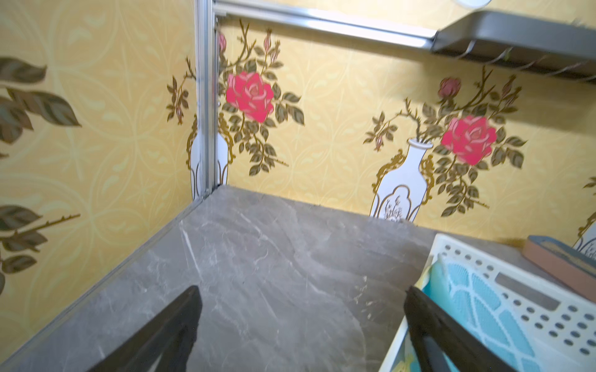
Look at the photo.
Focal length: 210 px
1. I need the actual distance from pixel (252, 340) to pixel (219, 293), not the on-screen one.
8.1 cm
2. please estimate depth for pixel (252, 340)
25.0 cm
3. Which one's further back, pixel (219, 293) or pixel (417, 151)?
pixel (417, 151)
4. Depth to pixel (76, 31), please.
24.4 cm
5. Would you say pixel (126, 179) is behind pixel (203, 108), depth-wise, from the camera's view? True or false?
false
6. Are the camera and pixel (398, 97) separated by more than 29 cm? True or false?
true
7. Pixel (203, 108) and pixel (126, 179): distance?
24.7 cm
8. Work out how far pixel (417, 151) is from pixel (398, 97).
13.9 cm
